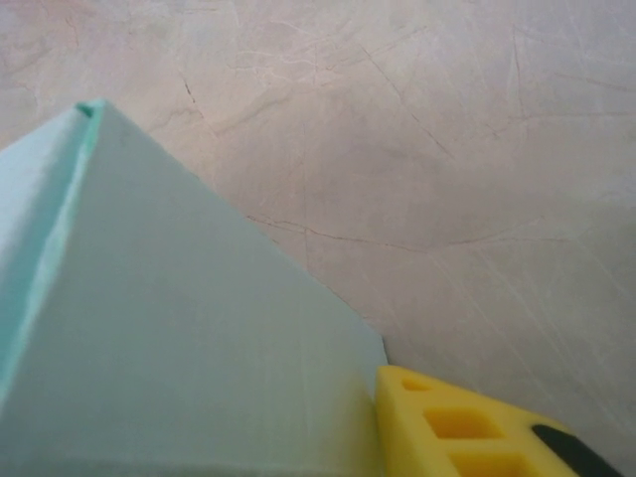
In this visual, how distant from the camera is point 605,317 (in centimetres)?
9.8

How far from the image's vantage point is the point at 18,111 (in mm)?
301

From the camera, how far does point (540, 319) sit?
105mm

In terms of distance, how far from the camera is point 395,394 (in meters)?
0.074

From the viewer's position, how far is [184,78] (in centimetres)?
21.3

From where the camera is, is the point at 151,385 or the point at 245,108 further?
the point at 245,108

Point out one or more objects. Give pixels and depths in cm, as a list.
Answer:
- teal panel (180, 339): 5.3 cm

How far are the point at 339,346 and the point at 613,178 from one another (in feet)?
0.292

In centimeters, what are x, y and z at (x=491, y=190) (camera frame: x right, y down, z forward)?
(5.5, -1.5, 12.1)

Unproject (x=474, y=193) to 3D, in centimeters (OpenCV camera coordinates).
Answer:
(5.1, -1.5, 12.3)

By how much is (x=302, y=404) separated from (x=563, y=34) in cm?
13.8

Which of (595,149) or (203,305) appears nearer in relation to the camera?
(203,305)

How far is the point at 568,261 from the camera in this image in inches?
4.16

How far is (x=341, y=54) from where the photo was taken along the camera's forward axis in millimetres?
166

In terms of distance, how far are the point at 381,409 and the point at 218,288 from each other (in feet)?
0.134

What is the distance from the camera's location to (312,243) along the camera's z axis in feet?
0.474

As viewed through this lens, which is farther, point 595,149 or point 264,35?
point 264,35
